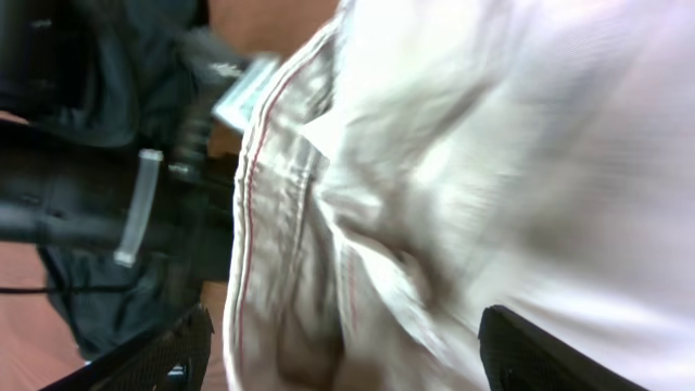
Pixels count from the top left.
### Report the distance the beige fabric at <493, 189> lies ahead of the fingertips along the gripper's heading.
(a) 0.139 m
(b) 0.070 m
a

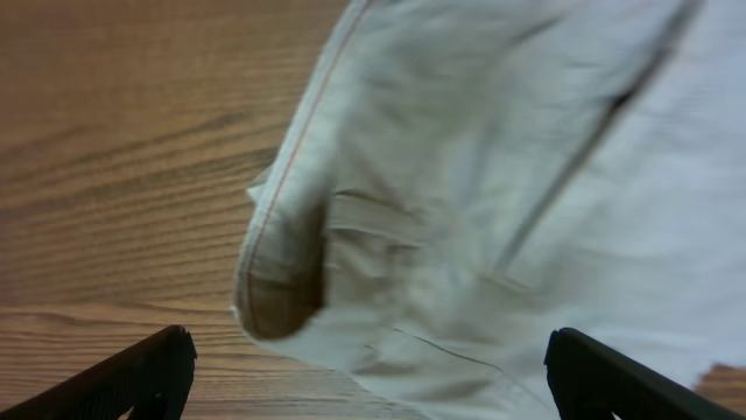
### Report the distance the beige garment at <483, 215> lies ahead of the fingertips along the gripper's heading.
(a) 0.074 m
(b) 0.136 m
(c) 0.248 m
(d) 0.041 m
b

